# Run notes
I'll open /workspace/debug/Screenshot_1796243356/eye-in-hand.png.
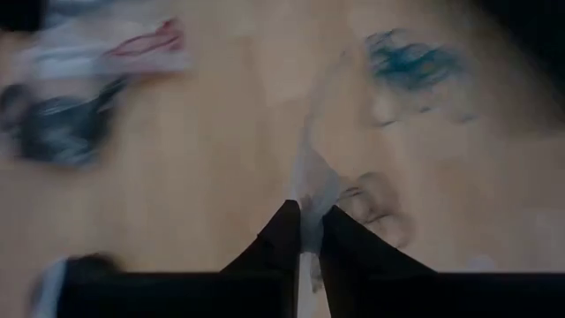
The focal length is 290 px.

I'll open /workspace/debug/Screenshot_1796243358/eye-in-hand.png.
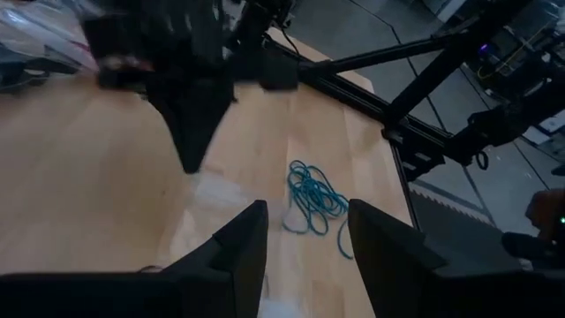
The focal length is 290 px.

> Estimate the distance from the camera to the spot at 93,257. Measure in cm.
Around 23.9 centimetres.
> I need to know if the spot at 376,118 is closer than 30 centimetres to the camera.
Nope
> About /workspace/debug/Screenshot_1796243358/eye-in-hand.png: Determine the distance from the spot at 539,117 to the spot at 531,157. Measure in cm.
Around 416.6 centimetres, point to point.
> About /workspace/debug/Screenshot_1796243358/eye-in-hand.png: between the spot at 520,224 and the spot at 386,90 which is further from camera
The spot at 386,90 is the farther one.
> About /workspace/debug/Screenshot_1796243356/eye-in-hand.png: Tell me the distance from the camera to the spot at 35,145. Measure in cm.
Roughly 29.8 centimetres.
